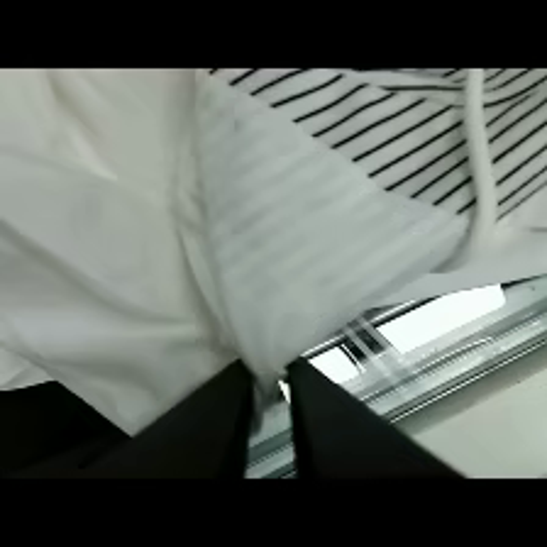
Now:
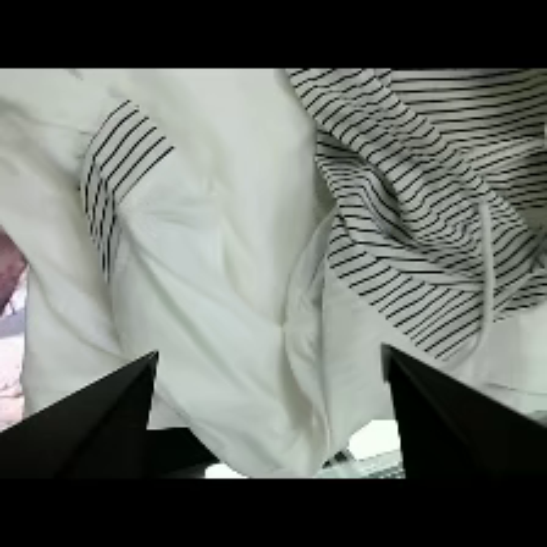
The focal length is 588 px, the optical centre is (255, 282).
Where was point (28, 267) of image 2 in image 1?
out of view
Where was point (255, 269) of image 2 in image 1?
[134, 121]
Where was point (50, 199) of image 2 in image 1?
out of view
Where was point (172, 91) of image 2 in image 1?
out of view
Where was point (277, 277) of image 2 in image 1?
[175, 127]
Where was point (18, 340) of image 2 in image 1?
out of view
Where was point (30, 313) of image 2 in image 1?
out of view
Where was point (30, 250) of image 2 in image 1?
out of view
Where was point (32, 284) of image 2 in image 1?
out of view
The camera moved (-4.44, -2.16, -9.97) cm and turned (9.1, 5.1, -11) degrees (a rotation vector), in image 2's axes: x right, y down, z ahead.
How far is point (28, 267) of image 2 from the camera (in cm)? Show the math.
In image 1: out of view, so can't triangulate
Depth ≈ 28.4 cm
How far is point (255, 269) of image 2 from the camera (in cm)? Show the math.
In image 1: (134, 121)
Lens distortion: small
Corrected for the turn = (134, 121) rotated by (-9.1, -5.1, 11) degrees = (108, 191)
Parallax in x = 108 − 255 = -147 px
Pixels from centre = 108 − 255 = -147 px
Depth = (focal length × move right − pixels from centre × move ahead) ÷ parallax = (588 × (-4.44) − (-147) × (-9.97)) ÷ (-147) = (-2610.72 − 1465.59) ÷ (-147) = -4076.31 ÷ (-147) = 27.7 cm
